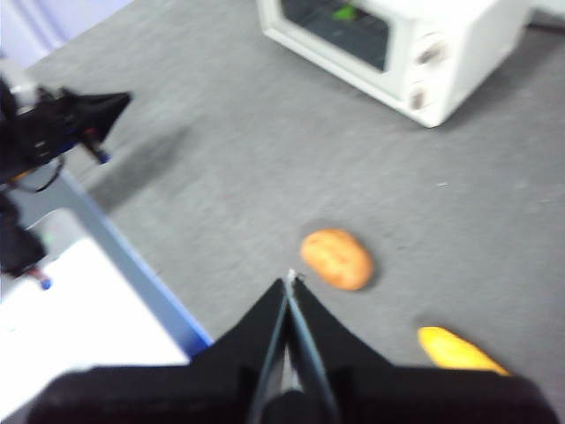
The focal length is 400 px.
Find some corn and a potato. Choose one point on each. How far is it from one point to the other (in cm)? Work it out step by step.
Corn: pixel (458, 352), depth: about 42.5 cm
Potato: pixel (335, 259), depth: about 47.0 cm
Gap in the image plane: about 15.5 cm
Depth gap = 47.0 - 42.5 = 4.5 cm
Straight-line distance = sqrt(gap in the image plane^2 + depth gap^2) = sqrt(15.5^2 + 4.5^2) = 16.1 cm
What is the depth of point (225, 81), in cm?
70.9
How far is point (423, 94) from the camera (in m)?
0.543
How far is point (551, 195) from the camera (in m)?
0.541
